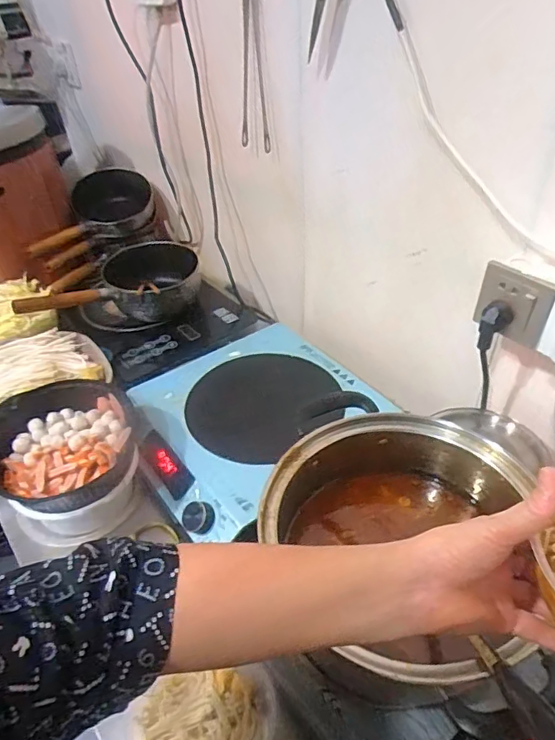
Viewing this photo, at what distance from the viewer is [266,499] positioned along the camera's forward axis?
1.620ft

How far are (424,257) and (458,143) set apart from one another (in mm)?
153

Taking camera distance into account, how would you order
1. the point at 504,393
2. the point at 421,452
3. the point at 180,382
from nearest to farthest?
1. the point at 421,452
2. the point at 504,393
3. the point at 180,382

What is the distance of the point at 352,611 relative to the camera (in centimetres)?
30.8

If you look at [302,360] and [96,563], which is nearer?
[96,563]

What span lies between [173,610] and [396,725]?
287 mm

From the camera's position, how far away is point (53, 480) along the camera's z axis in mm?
641

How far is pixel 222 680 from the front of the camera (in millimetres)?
499

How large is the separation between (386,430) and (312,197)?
448mm

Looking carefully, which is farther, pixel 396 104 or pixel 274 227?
pixel 274 227

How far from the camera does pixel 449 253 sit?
70.0 cm

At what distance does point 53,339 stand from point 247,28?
1.851 feet

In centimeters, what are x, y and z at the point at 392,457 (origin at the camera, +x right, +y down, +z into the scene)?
(13.1, 9.9, 57.1)

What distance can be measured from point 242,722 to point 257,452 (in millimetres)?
316

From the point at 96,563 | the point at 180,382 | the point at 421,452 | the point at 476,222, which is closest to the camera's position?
the point at 96,563

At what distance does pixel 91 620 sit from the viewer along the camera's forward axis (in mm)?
301

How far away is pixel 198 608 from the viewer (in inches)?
12.48

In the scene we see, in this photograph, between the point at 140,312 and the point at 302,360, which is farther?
the point at 140,312

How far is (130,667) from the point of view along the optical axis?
30.5cm

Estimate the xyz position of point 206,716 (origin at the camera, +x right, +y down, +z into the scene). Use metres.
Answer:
(-0.068, 0.335, 0.483)

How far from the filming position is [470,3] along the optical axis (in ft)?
1.803

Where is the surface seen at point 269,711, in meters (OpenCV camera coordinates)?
(-0.007, 0.331, 0.482)

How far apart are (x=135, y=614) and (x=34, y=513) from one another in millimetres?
385
